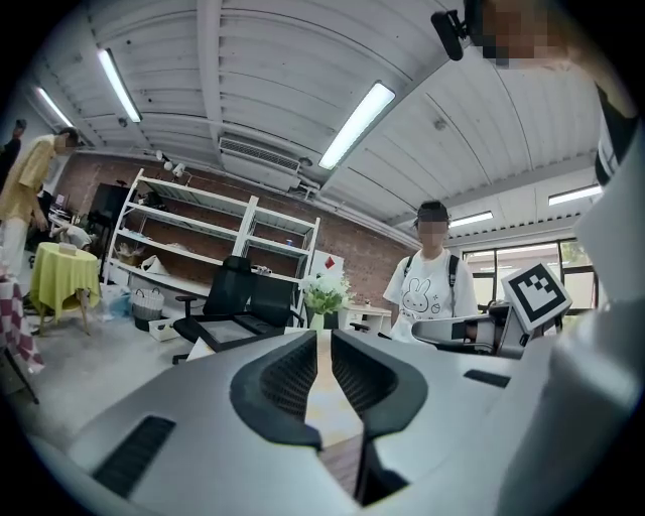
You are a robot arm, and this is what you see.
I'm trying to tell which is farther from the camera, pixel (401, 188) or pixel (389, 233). pixel (389, 233)
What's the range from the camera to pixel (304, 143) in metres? about 1.86 m
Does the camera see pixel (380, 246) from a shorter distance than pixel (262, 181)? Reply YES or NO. NO
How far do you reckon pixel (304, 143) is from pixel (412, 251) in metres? about 3.90 m
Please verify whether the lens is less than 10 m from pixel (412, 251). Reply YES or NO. YES
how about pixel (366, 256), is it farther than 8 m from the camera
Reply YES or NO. NO
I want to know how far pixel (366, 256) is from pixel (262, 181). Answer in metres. about 2.62 m
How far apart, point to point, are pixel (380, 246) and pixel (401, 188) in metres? about 1.52 m
